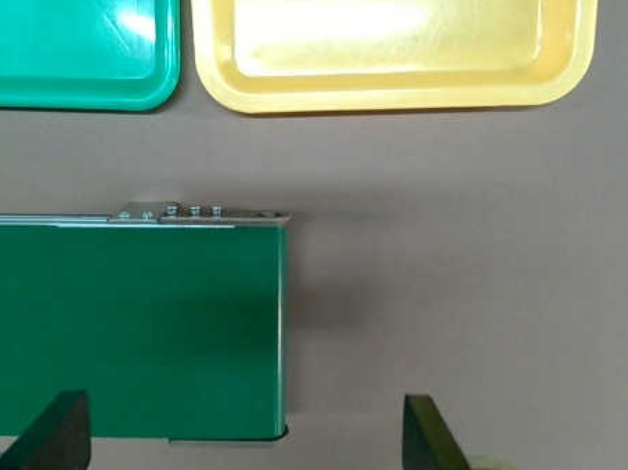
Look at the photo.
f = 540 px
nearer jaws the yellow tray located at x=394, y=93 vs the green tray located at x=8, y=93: yellow tray
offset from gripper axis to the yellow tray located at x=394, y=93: right 86 mm, then up 118 mm
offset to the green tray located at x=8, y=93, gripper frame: left 179 mm, then up 119 mm, then forward 220 mm
